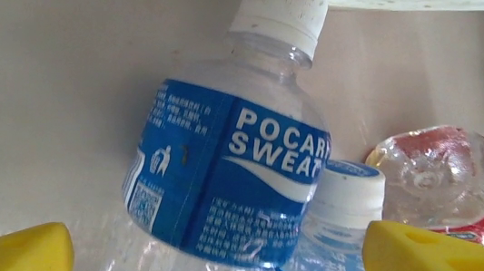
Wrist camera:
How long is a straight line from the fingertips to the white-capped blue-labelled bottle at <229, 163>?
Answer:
0.8 in.
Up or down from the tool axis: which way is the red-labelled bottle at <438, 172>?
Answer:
Down.
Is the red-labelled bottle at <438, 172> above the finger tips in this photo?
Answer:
Yes.
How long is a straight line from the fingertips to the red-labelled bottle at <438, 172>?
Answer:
5.1 in.
